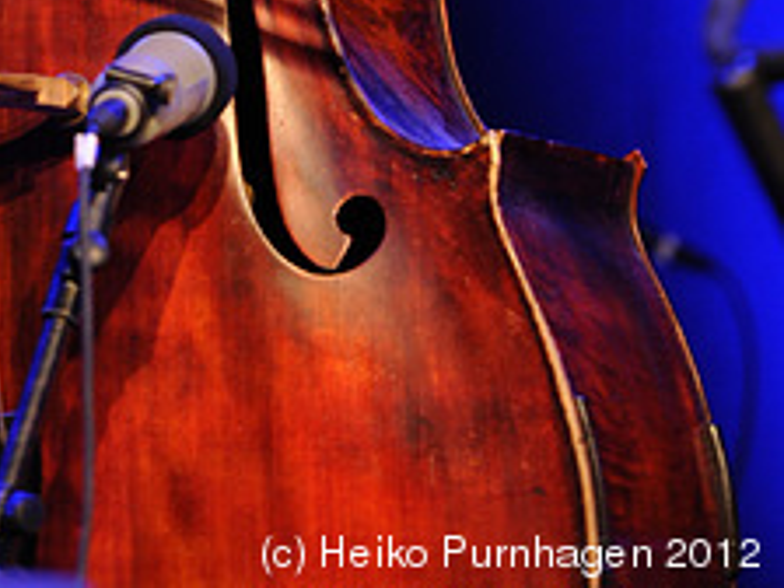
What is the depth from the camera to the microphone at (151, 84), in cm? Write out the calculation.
Edge pixels: (90, 89), (235, 89)
Actual size across the line of sight ≈ 8.0 cm
Apparent size = 235 − 90 = 145 px
Focal length ≈ 12970 px
Depth = focal length × actual size / apparent size = 12970 × 8.0 / 145 = 715.6 cm
